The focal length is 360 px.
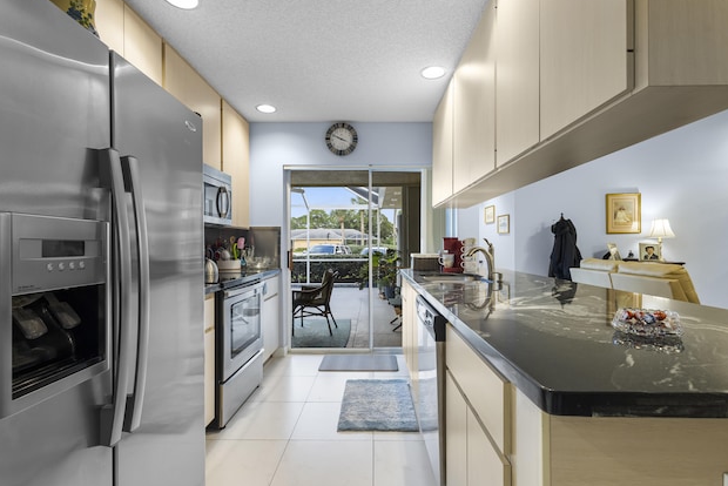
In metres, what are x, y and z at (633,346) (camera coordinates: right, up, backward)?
(0.59, -0.23, -0.79)

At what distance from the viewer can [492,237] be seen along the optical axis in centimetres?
482

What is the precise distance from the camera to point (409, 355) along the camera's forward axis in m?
2.85

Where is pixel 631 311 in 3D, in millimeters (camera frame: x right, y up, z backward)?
(674, -173, -910)

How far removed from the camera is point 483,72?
1915 mm

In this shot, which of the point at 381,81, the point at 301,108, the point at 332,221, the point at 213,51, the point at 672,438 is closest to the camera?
the point at 672,438

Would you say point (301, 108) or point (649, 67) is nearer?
point (649, 67)

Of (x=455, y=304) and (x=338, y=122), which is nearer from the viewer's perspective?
(x=455, y=304)

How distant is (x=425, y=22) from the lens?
2.07 metres

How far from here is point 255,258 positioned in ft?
12.7

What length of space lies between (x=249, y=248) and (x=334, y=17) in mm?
2480

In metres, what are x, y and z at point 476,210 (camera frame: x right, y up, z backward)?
(1.37, 0.39, -4.42)

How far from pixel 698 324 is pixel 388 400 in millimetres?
2084

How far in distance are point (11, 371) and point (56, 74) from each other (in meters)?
0.61

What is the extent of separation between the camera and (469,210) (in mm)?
4179

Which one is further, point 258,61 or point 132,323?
point 258,61

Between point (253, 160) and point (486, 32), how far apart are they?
2.71 metres

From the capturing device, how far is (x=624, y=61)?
2.87 feet

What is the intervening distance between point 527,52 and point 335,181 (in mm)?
3079

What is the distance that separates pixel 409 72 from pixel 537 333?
7.58ft

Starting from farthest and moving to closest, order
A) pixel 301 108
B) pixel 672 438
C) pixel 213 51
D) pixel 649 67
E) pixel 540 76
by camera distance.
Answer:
pixel 301 108, pixel 213 51, pixel 540 76, pixel 649 67, pixel 672 438

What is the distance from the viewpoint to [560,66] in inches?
45.4

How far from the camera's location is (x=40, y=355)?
30.6 inches
